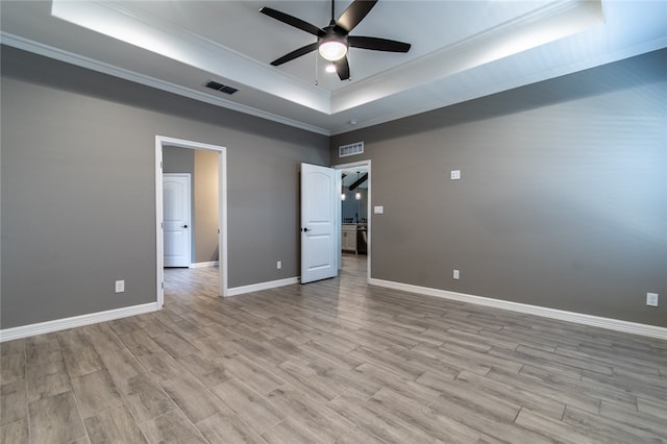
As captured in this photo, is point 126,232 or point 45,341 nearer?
point 45,341

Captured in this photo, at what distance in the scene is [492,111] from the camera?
3.86 meters

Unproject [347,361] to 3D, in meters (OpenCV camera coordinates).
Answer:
(0.12, 1.15, 2.38)

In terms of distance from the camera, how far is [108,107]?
3.31 metres

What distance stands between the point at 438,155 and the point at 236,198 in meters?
3.16

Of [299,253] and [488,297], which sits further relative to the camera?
[299,253]

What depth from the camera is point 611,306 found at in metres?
3.09

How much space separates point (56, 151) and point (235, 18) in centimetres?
230

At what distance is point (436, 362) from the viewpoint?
7.76 ft

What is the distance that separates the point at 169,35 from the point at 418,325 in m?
4.12

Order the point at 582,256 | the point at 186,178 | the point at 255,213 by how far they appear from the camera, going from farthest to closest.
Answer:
the point at 186,178
the point at 255,213
the point at 582,256

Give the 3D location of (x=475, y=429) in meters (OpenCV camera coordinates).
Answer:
(0.79, 1.15, 1.60)

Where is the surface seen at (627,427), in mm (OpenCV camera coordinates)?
(1665, 1164, 1634)

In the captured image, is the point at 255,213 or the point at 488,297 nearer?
the point at 488,297

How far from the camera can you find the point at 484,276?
3.92m

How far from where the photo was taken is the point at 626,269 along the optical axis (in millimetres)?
3012

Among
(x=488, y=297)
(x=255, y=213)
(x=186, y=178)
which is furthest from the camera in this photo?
(x=186, y=178)

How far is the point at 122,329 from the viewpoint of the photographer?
301 cm

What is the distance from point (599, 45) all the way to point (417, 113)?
7.04 feet

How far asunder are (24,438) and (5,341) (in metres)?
1.85

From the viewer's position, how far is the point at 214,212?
286 inches

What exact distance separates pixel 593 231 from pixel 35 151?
5.91m

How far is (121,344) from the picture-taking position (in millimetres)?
2676
